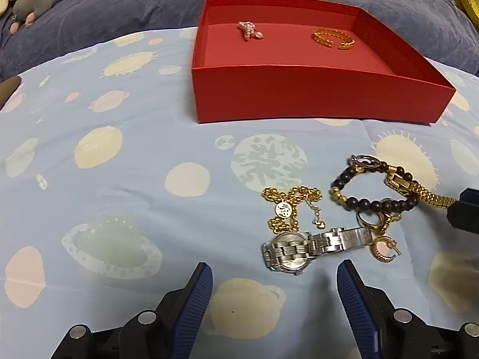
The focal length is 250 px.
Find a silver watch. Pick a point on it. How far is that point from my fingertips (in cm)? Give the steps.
Where the fingertips would meet: at (275, 270), depth ≈ 13.1 cm
Silver watch: at (291, 251), depth ≈ 13.6 cm
Forward = object depth − fingertip depth = 13.6 − 13.1 = 0.5 cm
Right of the fingertips ≈ 0.9 cm
Down from the fingertips ≈ -0.9 cm
Distance = √(forward² + right² + down²) = √(0.5² + 0.9² + (-0.9)²) = 1.4 cm
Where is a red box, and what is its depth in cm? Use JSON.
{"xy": [277, 75], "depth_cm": 15.8}
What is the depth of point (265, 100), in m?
0.176
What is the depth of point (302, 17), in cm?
30.8
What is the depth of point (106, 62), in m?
0.228
